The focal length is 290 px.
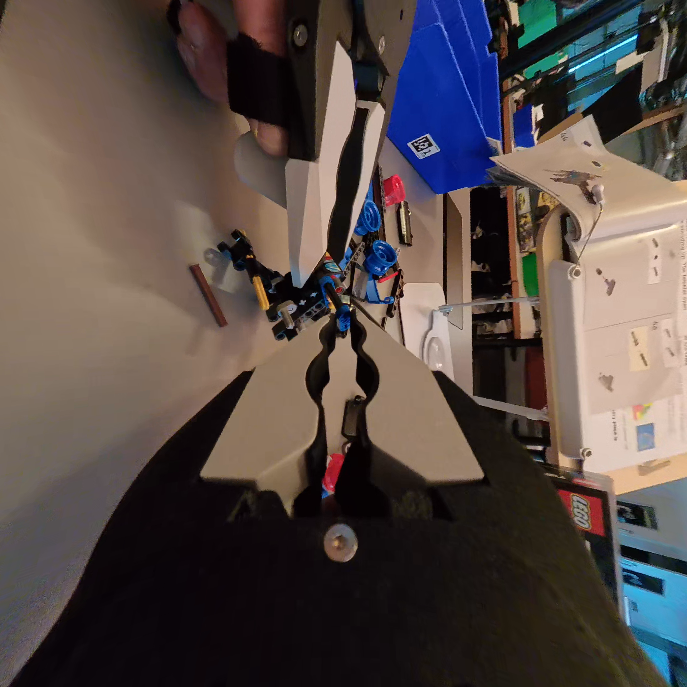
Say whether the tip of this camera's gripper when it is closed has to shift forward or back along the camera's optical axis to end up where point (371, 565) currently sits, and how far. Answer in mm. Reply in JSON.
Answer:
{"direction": "back", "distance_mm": 106}

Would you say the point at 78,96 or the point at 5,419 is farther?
the point at 78,96

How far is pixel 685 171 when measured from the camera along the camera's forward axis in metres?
4.979

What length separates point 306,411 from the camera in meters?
0.080

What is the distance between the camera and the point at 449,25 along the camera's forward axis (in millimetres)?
415

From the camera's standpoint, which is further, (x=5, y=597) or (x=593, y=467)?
(x=593, y=467)

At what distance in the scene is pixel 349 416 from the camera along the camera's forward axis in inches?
10.87

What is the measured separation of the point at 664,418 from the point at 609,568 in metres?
0.202

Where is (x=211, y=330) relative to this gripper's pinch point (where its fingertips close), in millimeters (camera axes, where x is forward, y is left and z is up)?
(26, 82, -7)

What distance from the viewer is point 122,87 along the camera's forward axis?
148mm

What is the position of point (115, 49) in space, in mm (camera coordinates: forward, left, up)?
(147, 116, 150)

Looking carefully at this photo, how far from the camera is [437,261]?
0.500 metres

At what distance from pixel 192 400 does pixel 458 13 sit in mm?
601

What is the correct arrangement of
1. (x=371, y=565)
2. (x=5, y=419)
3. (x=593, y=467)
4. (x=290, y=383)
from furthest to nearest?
(x=593, y=467) → (x=5, y=419) → (x=290, y=383) → (x=371, y=565)

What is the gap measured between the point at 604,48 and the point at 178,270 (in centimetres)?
253.2

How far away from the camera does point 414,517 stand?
55 millimetres

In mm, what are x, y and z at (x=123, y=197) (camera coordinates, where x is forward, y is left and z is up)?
(146, 111, 74)

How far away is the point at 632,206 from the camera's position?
288mm

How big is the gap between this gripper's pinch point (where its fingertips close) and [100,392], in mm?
121

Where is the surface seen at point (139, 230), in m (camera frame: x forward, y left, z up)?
(0.151, 0.107, 0.059)

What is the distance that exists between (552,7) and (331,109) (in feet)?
11.276

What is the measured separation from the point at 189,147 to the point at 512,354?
4.839 feet

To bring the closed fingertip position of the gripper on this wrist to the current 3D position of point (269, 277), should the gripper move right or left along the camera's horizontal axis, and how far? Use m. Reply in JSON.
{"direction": "left", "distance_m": 0.045}

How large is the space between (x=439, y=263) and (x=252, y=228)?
38.8 centimetres

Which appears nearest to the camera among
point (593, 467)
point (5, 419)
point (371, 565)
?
point (371, 565)

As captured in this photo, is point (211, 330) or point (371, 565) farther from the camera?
point (211, 330)

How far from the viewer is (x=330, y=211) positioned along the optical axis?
0.483ft
